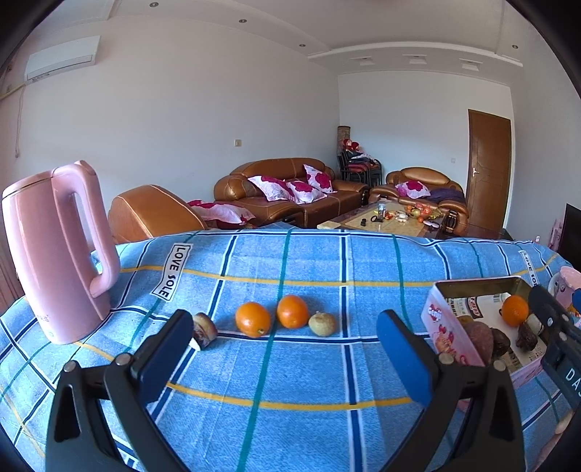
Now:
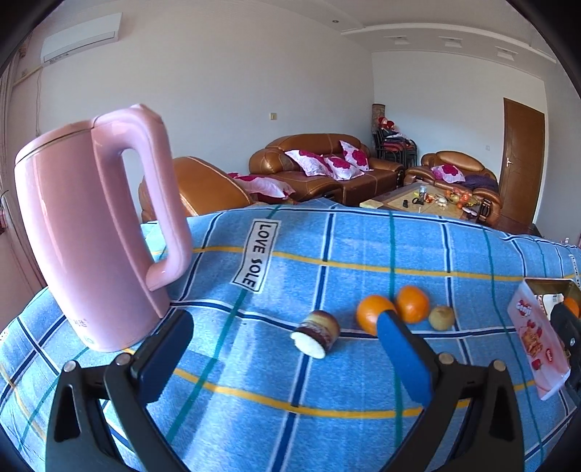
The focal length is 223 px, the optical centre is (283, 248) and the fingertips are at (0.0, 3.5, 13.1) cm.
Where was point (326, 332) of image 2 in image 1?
[200, 329]
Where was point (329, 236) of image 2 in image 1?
[228, 255]
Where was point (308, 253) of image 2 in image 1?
[210, 269]
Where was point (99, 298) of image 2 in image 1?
[58, 300]
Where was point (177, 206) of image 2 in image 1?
[105, 235]
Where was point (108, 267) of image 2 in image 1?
[64, 278]
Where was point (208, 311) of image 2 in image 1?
[131, 313]
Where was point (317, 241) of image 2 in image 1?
[218, 260]
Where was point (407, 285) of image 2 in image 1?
[294, 295]
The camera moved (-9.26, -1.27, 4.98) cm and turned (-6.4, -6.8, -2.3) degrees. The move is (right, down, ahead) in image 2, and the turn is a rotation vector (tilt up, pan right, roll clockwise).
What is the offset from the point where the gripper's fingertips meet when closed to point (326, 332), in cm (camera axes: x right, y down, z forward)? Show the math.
Match in image 1: (200, 329)
Lens distortion: too large to triangulate
Depth ≈ 16.0 cm
Right of the camera ≈ 3.3 cm
Down from the camera ≈ 6.5 cm
Offset = (right, down, depth) - fingertips = (3.3, 6.5, 16.0) - (0.0, 3.5, 13.1) = (3.3, 3.0, 2.9) cm
Would closing now pinch that exact spot? no
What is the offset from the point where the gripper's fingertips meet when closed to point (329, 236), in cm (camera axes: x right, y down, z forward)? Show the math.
Match in image 1: (228, 255)
Lens distortion: small
With the camera's turn undone = (228, 255) rotated by (6.4, 6.8, 2.3) degrees = (256, 228)
Parallax in x = 256 - 329 = -73 px
Pixels from centre = 256 - 283 = -27 px
Depth = (focal length × move right - pixels from centre × move ahead) / parallax = (223 × (-9.26) - (-27) × 4.98) / (-73) = (-2064.98 - (-134.46)) / (-73) = -1930.52 / (-73) = 26.4 cm
Right of the camera = (x - centre x) × depth / focal length = (329 - 283) × 26.4 / 223 = 5.4 cm
Down from the camera = (y - centre y) × depth / focal length = (236 - 248) × 26.4 / 223 = -1.4 cm
Offset = (right, down, depth) - fingertips = (5.4, -1.4, 26.4) - (0.0, 3.5, 13.1) = (5.4, -4.9, 13.3) cm
Would closing now pinch that exact spot? no
